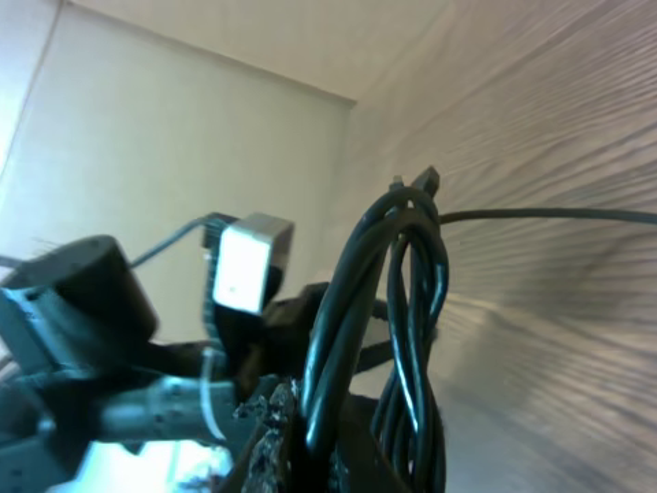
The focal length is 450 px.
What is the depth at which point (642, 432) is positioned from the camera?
210 millimetres

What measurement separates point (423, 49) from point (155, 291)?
0.700m

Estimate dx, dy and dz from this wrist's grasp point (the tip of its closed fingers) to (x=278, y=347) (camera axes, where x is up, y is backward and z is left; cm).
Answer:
(-2.1, -15.0, 2.7)

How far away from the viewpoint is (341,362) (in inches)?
3.17

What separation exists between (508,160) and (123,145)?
0.832 m

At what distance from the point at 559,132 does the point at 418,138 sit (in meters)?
0.278

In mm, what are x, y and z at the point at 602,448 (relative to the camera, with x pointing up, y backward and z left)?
(-104, -228, -141)

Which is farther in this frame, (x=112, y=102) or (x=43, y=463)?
(x=112, y=102)

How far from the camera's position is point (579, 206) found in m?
0.279

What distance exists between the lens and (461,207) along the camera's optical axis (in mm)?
425

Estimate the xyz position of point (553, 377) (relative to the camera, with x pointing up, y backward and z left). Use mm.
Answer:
(-79, -269, -136)

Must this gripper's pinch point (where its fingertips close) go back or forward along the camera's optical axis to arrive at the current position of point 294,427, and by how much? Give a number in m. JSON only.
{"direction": "back", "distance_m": 0.022}

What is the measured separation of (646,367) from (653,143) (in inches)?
4.67

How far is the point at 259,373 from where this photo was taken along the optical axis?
230mm

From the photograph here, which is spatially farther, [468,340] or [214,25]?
[214,25]

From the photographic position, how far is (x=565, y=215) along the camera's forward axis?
288mm

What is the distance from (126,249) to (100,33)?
1.530 feet

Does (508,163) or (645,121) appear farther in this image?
(508,163)

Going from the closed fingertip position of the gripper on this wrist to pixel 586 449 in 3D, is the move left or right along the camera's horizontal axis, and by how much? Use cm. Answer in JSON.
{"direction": "right", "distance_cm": 13.9}

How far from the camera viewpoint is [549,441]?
26.1cm

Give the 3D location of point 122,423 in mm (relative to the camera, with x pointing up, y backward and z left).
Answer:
(-99, -246, 115)

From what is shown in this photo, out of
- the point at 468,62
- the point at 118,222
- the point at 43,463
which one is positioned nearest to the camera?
the point at 43,463

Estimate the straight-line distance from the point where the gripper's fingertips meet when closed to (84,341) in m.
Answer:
0.175

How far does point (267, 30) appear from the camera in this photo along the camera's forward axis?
2.632ft

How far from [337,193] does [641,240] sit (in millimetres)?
758

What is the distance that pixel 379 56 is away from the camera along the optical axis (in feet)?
2.581

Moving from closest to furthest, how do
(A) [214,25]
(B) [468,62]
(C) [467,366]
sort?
(C) [467,366], (B) [468,62], (A) [214,25]
